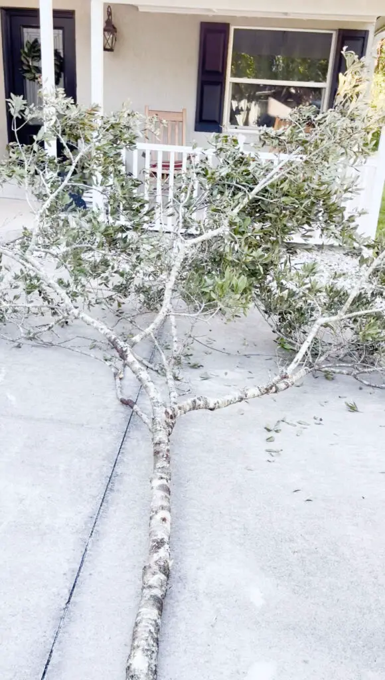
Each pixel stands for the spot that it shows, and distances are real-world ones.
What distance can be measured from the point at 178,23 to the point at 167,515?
7065 mm

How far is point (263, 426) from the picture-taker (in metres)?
2.93

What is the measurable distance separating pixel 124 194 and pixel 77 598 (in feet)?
7.83

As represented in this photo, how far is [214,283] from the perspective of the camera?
3.02 metres

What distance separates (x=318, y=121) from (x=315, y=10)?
2660 millimetres

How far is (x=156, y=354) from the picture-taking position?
3.77 metres

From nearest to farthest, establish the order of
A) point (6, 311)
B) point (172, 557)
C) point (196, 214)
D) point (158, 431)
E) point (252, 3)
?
point (172, 557) → point (158, 431) → point (6, 311) → point (252, 3) → point (196, 214)

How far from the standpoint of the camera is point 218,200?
3.44 meters

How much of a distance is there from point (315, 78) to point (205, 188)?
490 centimetres

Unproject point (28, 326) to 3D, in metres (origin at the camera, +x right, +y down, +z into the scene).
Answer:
(-1.16, -0.10, 4.00)

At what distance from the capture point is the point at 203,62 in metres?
7.33

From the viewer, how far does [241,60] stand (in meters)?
7.49

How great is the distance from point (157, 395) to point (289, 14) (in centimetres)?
535

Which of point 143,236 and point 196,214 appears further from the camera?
point 196,214

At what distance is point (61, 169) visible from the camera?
3832 mm

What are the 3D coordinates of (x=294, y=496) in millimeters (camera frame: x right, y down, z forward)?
(428, 657, 2381)

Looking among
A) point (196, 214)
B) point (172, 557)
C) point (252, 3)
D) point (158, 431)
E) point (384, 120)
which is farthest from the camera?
point (196, 214)

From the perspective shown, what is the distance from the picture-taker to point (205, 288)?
3021 millimetres

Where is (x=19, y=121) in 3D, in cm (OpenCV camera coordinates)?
(-246, -310, 805)

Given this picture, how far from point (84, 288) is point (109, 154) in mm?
864

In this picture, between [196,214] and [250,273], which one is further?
[196,214]

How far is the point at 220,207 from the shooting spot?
3381mm

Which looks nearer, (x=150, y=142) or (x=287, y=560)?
(x=287, y=560)
